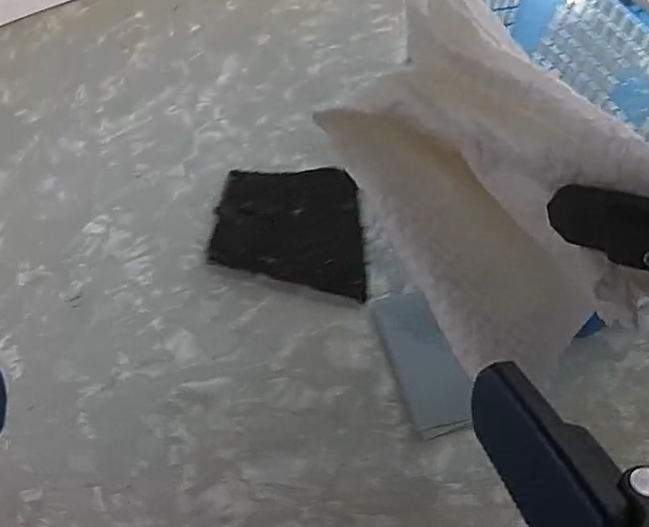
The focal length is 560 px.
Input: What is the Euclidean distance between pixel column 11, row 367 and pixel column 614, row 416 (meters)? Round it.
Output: 0.36
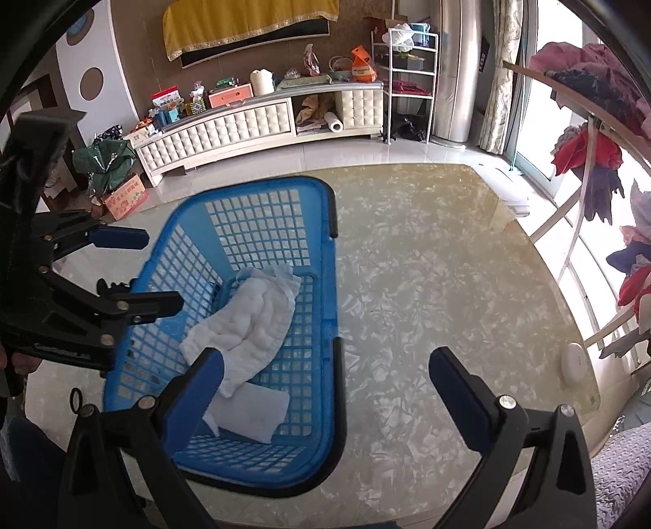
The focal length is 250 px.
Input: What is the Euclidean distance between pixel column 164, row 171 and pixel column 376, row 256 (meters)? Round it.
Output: 1.74
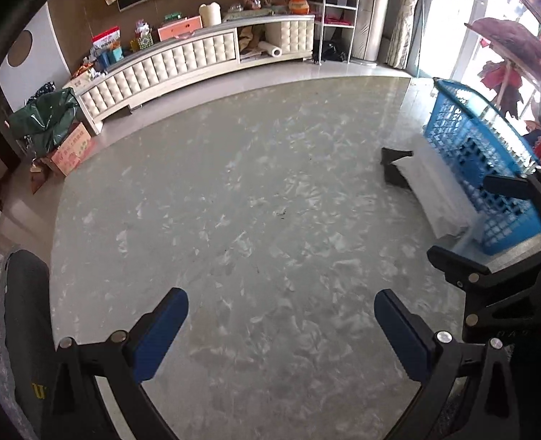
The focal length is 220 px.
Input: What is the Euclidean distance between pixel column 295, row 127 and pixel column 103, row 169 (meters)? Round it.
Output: 0.34
